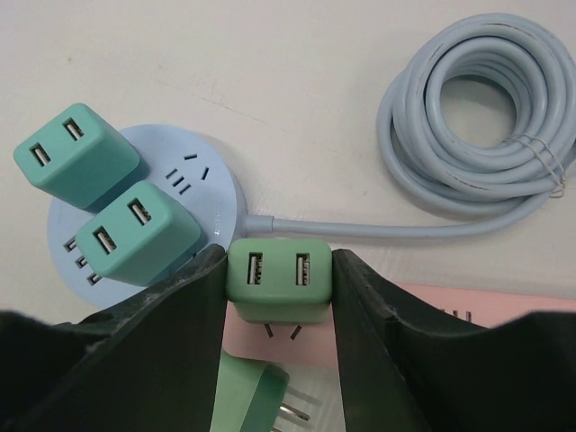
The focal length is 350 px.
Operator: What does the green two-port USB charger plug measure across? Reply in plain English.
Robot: Approximately 1.5 inches.
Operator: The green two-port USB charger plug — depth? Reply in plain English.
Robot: Depth: 5.1 inches.
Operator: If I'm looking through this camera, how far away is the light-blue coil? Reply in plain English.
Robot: 8.9 inches.
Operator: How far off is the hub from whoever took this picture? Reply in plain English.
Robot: The camera is 7.7 inches from the hub.
